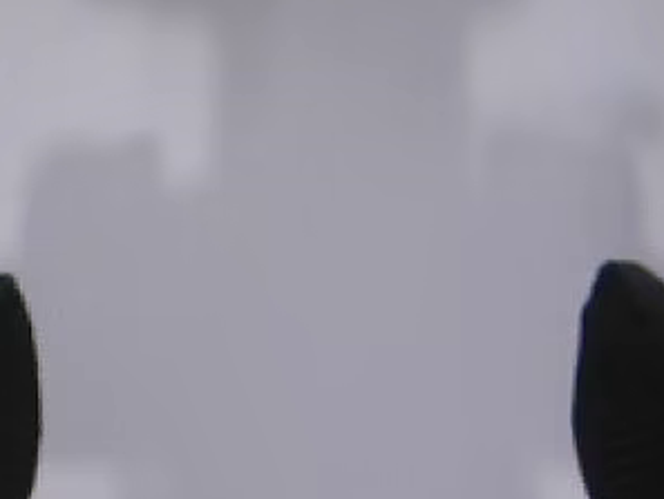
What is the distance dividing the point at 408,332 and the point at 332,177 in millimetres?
29

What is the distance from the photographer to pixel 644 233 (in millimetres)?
178

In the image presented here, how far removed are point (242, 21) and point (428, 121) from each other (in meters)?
0.039

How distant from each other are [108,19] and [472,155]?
0.071 metres

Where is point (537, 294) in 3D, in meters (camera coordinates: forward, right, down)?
(0.176, 0.033, 0.007)

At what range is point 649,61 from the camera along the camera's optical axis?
0.187 meters

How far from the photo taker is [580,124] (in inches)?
7.27

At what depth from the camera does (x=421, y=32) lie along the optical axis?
192mm

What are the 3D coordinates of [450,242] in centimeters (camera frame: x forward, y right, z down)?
(17.9, 1.9, -0.1)

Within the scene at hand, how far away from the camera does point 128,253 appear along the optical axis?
18.2cm

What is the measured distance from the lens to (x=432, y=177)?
0.601 feet

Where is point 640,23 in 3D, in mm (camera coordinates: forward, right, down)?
(190, 54, -39)

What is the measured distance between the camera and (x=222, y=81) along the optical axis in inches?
7.55

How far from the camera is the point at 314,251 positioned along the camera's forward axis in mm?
181

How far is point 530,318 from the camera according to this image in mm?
175
